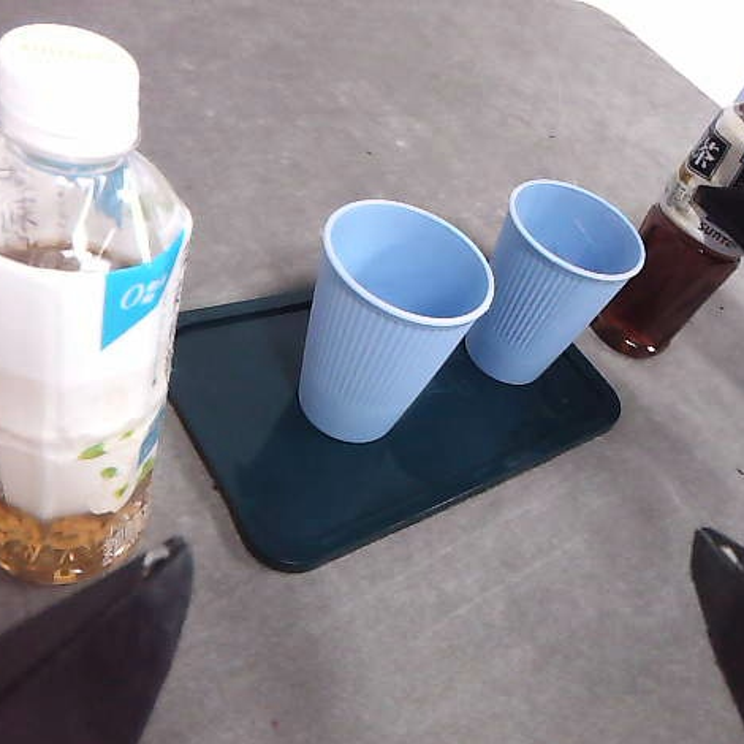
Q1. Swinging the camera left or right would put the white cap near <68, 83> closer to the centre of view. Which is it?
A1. left

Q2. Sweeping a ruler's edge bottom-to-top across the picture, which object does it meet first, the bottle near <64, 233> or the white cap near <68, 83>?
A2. the bottle

